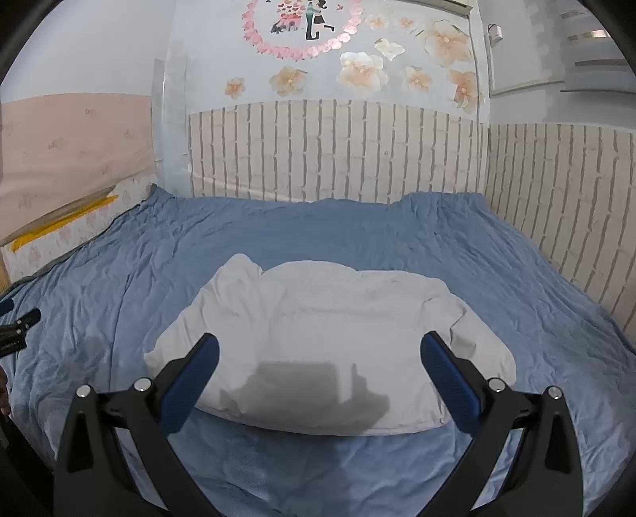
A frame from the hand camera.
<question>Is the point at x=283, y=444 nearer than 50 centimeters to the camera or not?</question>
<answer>yes</answer>
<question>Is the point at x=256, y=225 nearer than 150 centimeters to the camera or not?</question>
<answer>yes</answer>
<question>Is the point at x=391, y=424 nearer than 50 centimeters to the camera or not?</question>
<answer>yes</answer>
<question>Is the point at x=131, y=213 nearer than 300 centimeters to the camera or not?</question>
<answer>yes</answer>
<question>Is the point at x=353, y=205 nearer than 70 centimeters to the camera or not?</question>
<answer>no</answer>
